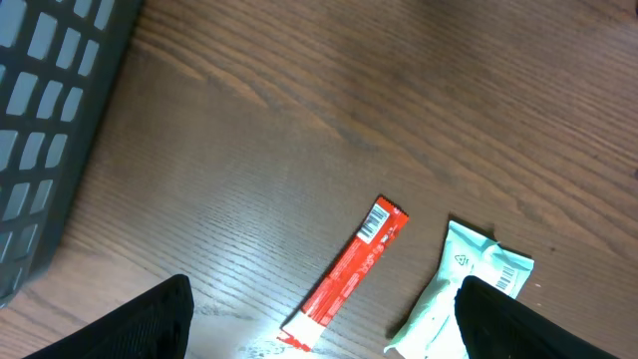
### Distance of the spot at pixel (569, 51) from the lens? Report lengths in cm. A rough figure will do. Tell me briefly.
Around 28 centimeters.

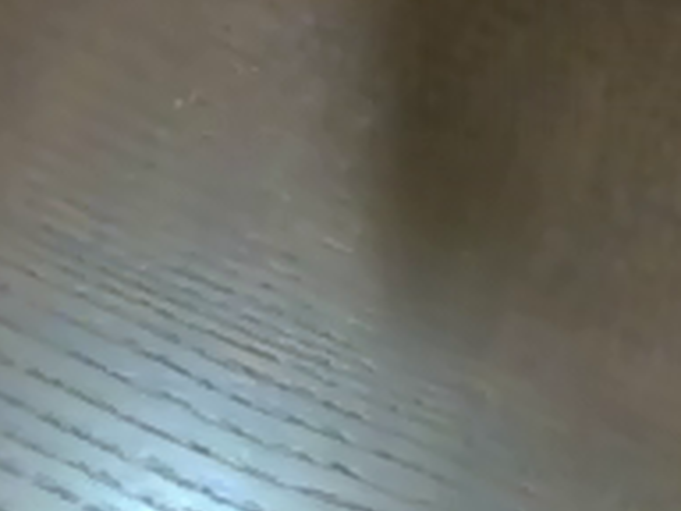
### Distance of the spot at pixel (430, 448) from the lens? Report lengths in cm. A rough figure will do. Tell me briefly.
Around 22 centimeters.

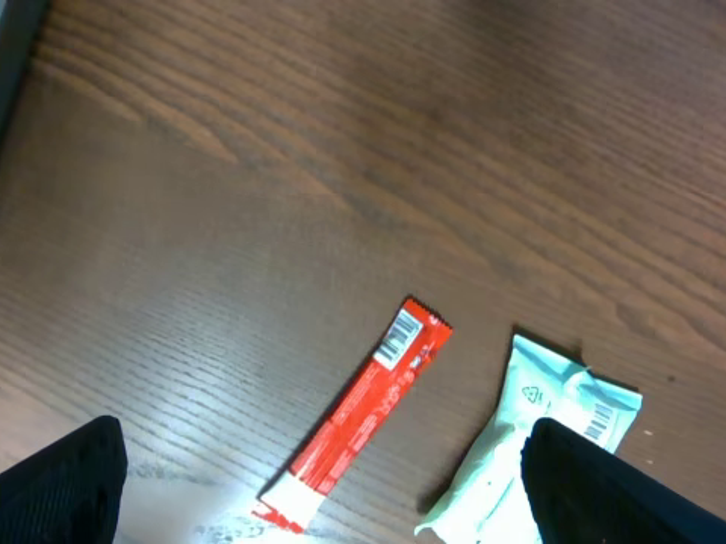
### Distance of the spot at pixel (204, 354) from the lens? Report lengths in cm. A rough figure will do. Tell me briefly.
Around 29 centimeters.

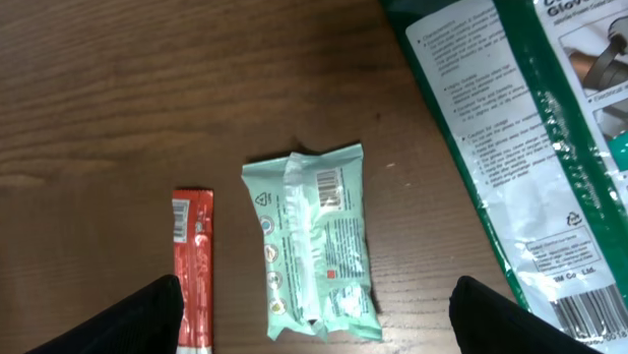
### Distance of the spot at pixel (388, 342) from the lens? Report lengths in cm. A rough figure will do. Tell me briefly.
Around 24 centimeters.

